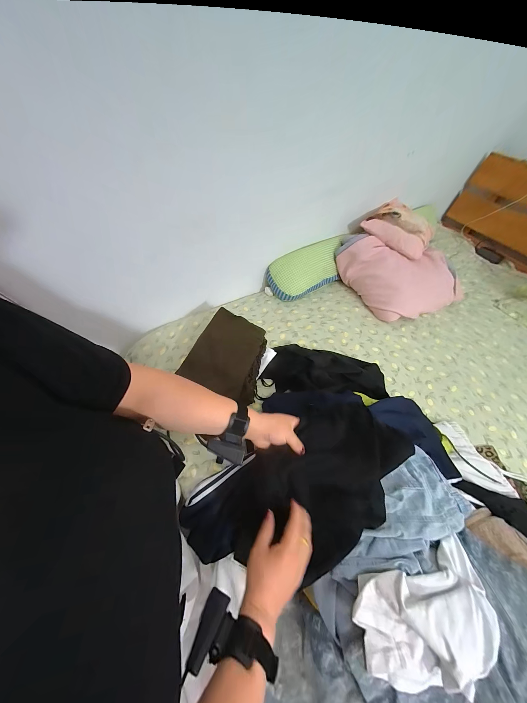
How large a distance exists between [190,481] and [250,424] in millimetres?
371

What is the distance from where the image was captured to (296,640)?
44.5cm

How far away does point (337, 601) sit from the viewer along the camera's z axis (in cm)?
38.3

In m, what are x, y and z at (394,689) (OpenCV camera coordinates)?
(0.183, 0.471, 0.312)

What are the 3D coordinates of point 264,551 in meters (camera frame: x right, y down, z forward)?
(0.002, 0.297, 0.333)

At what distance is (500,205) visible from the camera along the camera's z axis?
1.266 meters

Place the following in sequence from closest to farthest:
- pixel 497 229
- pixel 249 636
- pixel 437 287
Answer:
pixel 249 636 < pixel 437 287 < pixel 497 229

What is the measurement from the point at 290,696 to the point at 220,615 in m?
0.318

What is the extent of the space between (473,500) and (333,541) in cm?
39.2

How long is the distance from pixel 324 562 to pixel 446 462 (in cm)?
41.3

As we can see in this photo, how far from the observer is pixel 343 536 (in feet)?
1.309

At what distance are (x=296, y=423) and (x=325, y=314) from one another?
0.662m

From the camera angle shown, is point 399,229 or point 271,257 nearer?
point 399,229

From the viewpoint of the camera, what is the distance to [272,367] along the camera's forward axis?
811 mm

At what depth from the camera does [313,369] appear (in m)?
0.772

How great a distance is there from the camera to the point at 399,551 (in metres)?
0.382

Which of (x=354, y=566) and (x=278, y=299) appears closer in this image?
(x=354, y=566)

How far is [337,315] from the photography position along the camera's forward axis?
0.984m

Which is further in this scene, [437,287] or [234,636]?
[437,287]

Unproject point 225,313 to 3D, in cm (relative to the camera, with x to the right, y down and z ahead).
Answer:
(-14.2, -14.0, 82.9)

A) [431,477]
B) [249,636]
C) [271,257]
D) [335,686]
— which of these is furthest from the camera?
[271,257]

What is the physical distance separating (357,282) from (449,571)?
0.950m

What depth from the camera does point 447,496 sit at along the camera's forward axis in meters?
0.484
